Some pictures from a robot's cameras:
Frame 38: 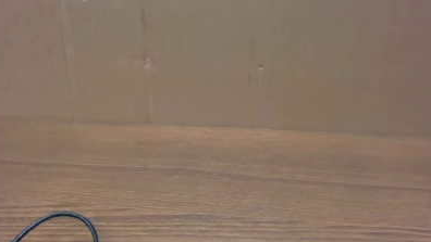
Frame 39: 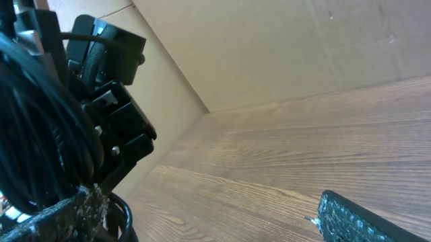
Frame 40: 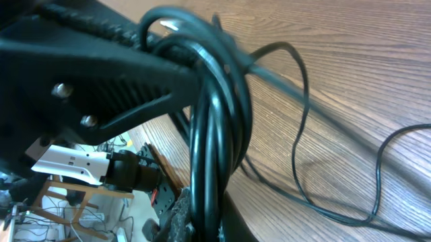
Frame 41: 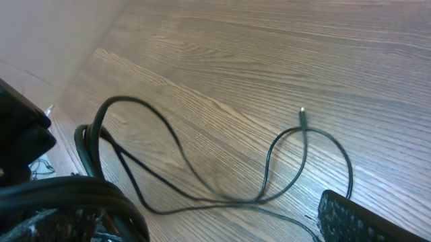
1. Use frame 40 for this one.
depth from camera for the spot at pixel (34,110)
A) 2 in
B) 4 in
B)
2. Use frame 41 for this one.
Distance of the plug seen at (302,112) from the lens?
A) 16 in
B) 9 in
A)
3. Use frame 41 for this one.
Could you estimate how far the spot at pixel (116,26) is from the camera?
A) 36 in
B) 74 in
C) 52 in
A)
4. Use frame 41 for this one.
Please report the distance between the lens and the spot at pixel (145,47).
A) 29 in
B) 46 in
A)
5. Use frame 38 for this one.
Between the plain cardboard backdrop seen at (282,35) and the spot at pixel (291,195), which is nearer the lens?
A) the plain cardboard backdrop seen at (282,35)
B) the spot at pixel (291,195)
B)
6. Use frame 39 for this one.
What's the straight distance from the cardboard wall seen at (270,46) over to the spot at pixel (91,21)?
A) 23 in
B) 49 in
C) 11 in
A)
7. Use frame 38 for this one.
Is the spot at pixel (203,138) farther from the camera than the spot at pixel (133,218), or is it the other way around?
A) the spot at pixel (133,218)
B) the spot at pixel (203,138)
B)
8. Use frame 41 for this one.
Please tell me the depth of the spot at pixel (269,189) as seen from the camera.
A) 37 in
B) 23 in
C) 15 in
C)
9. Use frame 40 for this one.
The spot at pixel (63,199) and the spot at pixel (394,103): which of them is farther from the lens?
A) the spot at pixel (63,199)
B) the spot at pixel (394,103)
A)
